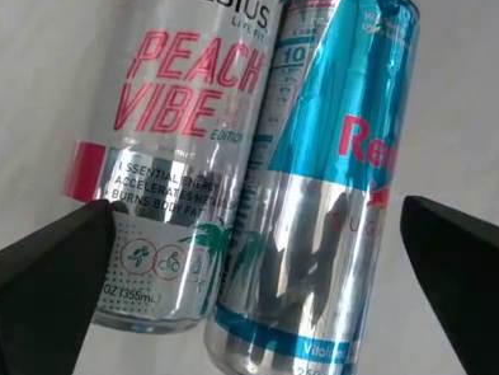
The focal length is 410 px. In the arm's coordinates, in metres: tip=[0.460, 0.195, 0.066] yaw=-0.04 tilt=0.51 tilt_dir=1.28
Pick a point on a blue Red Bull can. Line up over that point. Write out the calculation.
Blue Red Bull can: pixel (320, 181)
Spot straight below the gripper: (247, 225)
Error right in the picture ≈ 0.020 m
Error up in the picture ≈ 0.013 m
Picture right, in the arm's axes = (cos(yaw), sin(yaw)) = (cos(-0.04), sin(-0.04)) = (0.999, -0.040)
Picture up, in the arm's axes = (-sin(yaw), cos(yaw)) = (0.040, 0.999)
Move = error right * picture right + error up * picture up = 0.020 * (0.999, -0.040) + 0.013 * (0.040, 0.999) = (0.021, 0.012) m
Target = tip + move = (0.460, 0.195) + (0.021, 0.012) = (0.481, 0.207) m
Length of the move = sqrt(0.021^2 + 0.012^2) = 0.024 m
Lined up already (within 0.02 m)? 0.024 >= 0.02, so no
